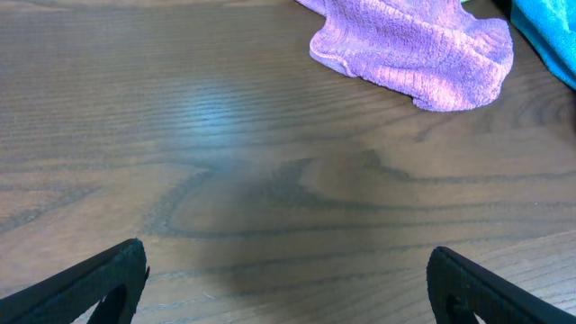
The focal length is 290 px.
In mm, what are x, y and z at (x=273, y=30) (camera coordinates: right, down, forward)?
(-12, -130, 289)

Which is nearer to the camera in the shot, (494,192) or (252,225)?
(252,225)

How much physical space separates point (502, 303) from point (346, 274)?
14.6 centimetres

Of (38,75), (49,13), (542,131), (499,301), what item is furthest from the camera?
(542,131)

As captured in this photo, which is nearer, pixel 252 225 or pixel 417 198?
pixel 252 225

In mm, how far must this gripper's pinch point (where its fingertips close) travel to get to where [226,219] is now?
119

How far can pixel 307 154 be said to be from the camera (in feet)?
0.777

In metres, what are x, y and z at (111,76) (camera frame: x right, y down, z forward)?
(-0.145, -0.070, 0.241)

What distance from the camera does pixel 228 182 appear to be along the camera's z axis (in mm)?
218

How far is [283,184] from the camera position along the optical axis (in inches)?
8.76

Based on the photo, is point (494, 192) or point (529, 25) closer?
point (494, 192)

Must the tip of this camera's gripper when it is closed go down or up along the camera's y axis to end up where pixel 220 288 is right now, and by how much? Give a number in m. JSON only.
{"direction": "down", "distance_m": 0.047}

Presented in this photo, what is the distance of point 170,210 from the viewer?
0.667ft

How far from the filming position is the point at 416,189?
0.237m

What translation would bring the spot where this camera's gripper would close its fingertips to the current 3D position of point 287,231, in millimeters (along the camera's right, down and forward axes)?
(2, 16, 114)

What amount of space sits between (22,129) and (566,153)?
18.33 inches

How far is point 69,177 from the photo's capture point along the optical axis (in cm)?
20.3

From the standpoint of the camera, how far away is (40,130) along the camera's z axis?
0.214 metres

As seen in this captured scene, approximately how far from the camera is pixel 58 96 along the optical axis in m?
0.227

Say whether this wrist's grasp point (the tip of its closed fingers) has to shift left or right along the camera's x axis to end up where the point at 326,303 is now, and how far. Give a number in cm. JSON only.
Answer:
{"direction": "right", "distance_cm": 2.7}

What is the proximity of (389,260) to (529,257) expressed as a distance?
11.7cm

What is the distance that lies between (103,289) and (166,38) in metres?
0.249

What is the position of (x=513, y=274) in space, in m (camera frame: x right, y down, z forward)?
(0.172, 0.086, 0.218)

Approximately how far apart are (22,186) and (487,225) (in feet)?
1.130

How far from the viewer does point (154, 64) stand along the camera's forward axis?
25.3cm

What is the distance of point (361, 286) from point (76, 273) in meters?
0.176

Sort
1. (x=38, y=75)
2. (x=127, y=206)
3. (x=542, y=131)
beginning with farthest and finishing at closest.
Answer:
(x=542, y=131) > (x=38, y=75) > (x=127, y=206)
